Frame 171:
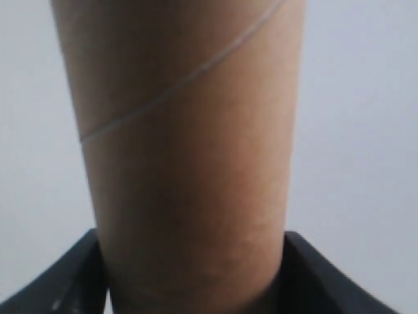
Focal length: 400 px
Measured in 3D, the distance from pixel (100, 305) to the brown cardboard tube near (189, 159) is 54 mm.
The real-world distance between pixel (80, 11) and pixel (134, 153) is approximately 26 mm.
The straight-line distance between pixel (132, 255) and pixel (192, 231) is 17 mm.
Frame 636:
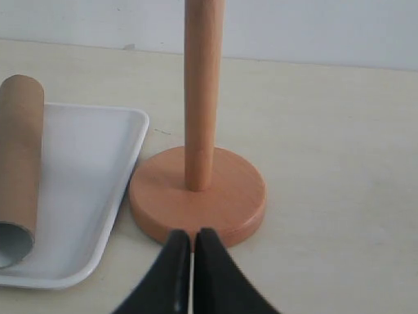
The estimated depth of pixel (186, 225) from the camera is 336 mm.
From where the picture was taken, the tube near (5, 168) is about 347 mm away.
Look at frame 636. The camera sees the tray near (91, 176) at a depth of 413 mm.
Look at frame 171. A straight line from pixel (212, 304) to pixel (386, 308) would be 37 mm long.
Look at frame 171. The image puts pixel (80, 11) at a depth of 66 mm.
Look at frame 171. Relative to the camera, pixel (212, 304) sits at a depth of 95 mm.
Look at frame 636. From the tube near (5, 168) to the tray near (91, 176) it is 87 mm.
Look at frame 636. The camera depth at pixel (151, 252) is 335 mm.
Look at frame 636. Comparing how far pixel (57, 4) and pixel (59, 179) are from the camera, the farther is pixel (57, 4).
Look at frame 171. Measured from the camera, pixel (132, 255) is 90 mm away.
